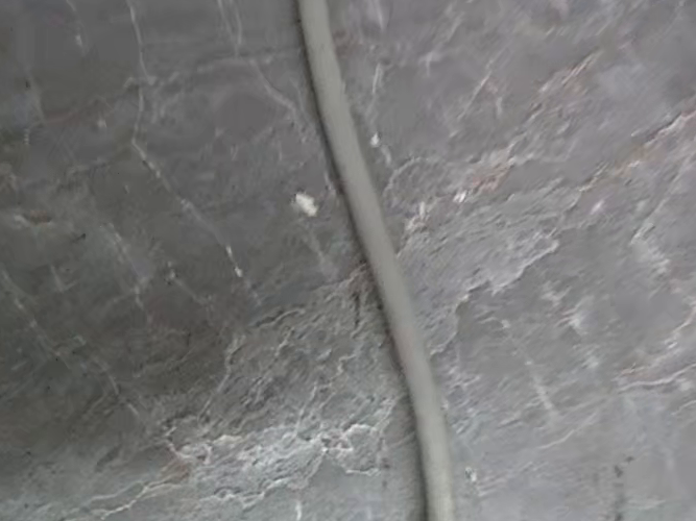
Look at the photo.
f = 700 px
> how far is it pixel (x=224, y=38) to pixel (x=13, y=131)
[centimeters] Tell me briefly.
Around 4.7 cm, point to point.
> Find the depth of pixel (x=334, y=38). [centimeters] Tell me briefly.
16.7 cm.
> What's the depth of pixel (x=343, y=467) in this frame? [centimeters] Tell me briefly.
Somewhere near 16.0 cm.
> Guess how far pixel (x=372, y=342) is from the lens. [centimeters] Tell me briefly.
I'd say 16.3 cm.
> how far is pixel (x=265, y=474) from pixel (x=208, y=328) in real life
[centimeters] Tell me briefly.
Approximately 3.2 cm.
